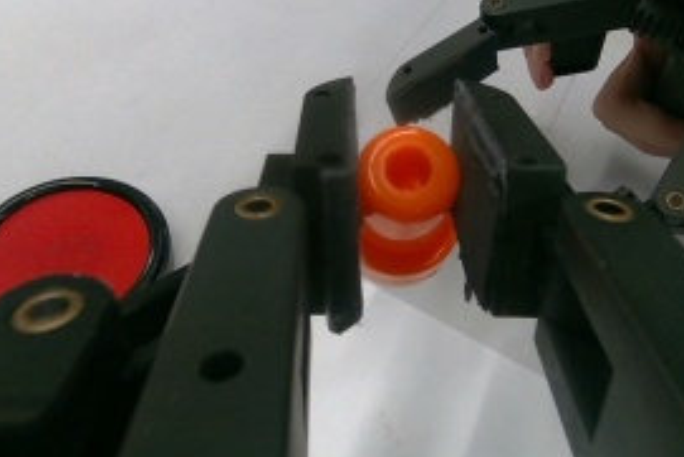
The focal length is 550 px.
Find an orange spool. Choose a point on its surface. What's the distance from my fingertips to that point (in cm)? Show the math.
Where the fingertips would meet: pixel (390, 155), depth ≈ 10.8 cm
Orange spool: pixel (407, 165), depth ≈ 10.3 cm
Forward = object depth - fingertip depth = 10.3 - 10.8 = -0.5 cm
Right of the fingertips ≈ 0.3 cm
Down from the fingertips ≈ 0.2 cm
Total distance = √(forward² + right² + down²) = √((-0.5)² + 0.3² + 0.2²) = 0.6 cm
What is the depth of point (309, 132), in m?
0.091
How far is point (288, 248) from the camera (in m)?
0.069
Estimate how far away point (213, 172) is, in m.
0.238
